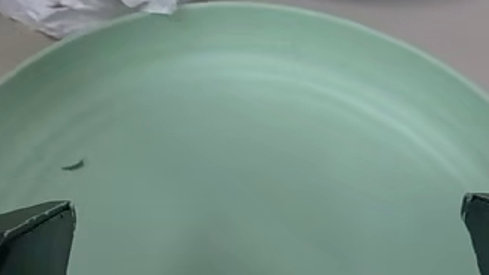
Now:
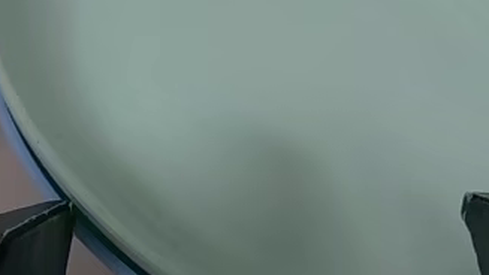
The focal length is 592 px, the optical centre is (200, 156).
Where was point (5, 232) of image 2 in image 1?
on the gripper
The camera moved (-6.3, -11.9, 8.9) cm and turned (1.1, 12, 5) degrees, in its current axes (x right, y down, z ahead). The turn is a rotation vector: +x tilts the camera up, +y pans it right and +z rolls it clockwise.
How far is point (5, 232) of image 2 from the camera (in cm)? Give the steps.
Match in image 1: it moves with the camera, so can't triangulate
Depth by eye ≈ 7.9 cm
